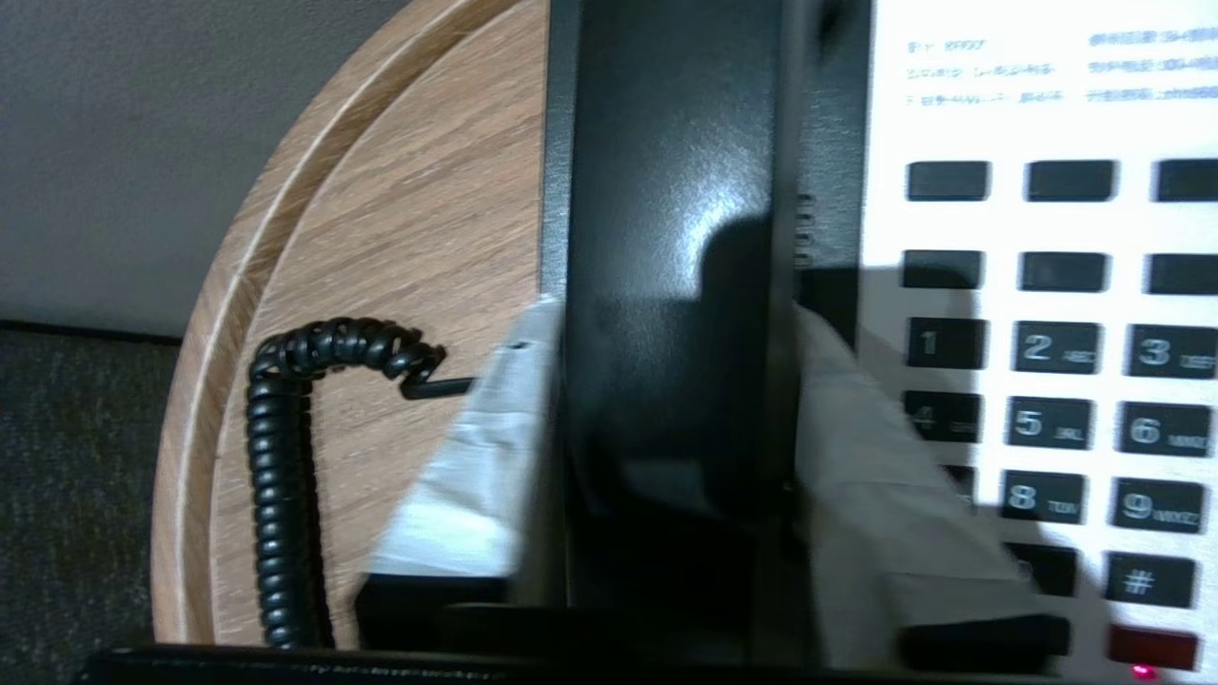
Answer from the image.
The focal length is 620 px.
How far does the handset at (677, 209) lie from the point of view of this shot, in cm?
9.2 cm

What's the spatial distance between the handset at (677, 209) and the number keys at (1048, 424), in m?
0.089 m

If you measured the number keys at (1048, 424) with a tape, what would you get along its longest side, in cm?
1.5 cm

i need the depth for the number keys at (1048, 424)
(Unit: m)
0.121 m

